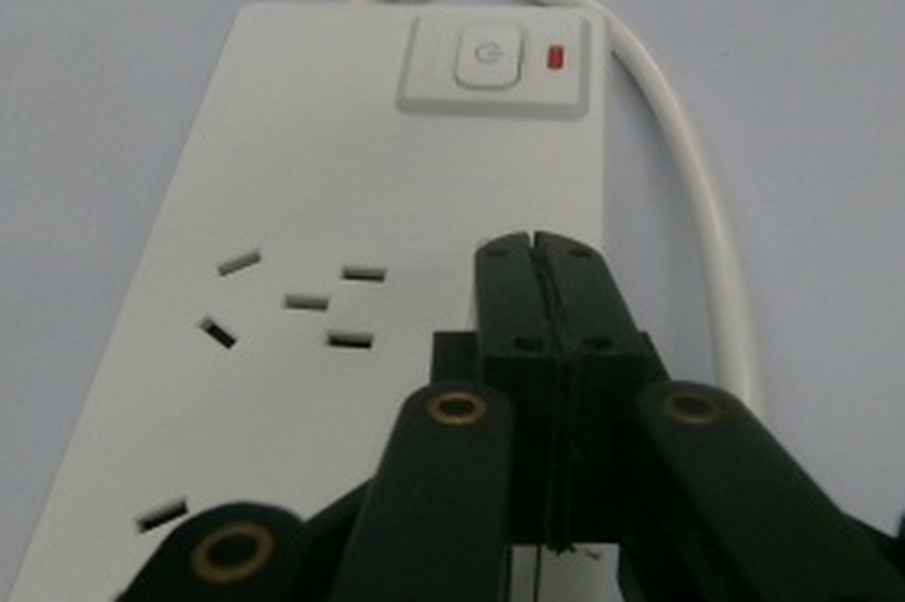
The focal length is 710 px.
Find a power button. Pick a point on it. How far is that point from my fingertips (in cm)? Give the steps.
Where the fingertips would meet: at (516, 304), depth ≈ 11.4 cm
Power button: at (489, 60), depth ≈ 14.6 cm
Forward = object depth - fingertip depth = 14.6 - 11.4 = 3.2 cm
Right of the fingertips ≈ -0.3 cm
Down from the fingertips ≈ -4.8 cm
Distance = √(forward² + right² + down²) = √(3.2² + (-0.3)² + (-4.8)²) = 5.8 cm
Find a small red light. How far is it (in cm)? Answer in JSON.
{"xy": [555, 56], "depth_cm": 14.6}
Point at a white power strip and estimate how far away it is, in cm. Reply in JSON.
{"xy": [369, 193], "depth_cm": 13.5}
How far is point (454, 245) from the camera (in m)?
0.127
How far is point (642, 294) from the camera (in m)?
0.146
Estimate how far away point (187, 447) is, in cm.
11.3
